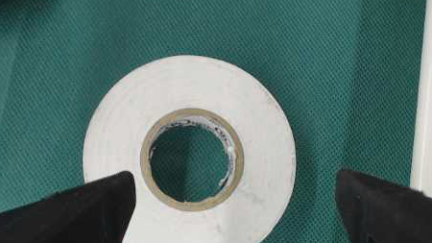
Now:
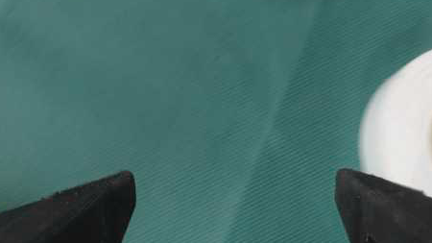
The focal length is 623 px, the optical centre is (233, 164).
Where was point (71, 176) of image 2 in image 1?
out of view
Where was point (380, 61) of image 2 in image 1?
[95, 91]
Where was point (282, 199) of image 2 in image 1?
out of view
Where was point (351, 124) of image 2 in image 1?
[75, 164]
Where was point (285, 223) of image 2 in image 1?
out of view
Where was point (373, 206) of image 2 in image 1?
on the gripper
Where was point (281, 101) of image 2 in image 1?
out of view
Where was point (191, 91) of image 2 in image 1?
out of view
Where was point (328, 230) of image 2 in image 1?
out of view
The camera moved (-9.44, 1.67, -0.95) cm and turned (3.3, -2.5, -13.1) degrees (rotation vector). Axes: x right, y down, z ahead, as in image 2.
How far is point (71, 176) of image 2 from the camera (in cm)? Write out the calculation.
Same point in image 1: out of view, so can't triangulate
Estimated depth ≈ 22.6 cm
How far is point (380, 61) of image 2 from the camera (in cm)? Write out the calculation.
Same point in image 1: (95, 91)
Lens distortion: small
Without the rotation = (95, 91) rotated by (-3.3, 2.5, 13.1) degrees = (140, 101)
Disparity in x = 140 − 380 = -240 px
Pixels from centre = 140 − 233 = -93 px
Depth = (focal length × move right − pixels from centre × move ahead) / disparity = (623 × (-9.44) − (-93) × (-0.95)) / (-240) = (-5881.12 − 88.35) / (-240) = -5969.47 / (-240) = 24.9 cm
